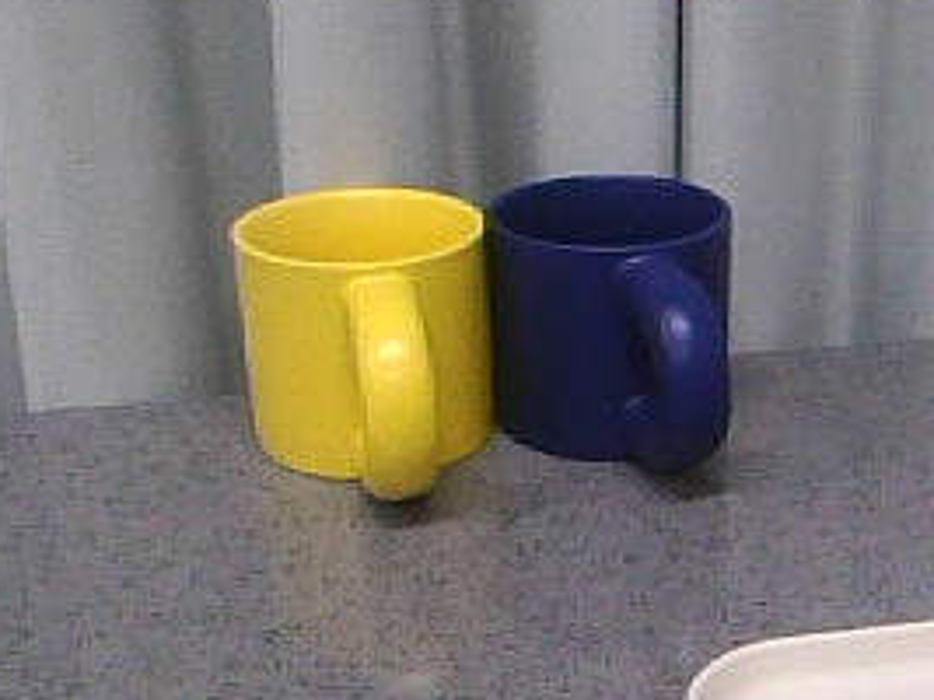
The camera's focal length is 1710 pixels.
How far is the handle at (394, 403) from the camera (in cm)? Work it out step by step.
True size ≈ 7.5 cm
Opposite edges: (382, 273), (404, 500)
Size in the image = √((404 - 382)² + (500 - 273)²) = 228 px
Distance from the camera = focal length · true size / size in the image = 1710 · 7.5 / 228 = 56.2 cm
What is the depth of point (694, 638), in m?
0.507
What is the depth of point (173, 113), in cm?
64.0
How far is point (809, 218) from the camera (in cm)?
69.5
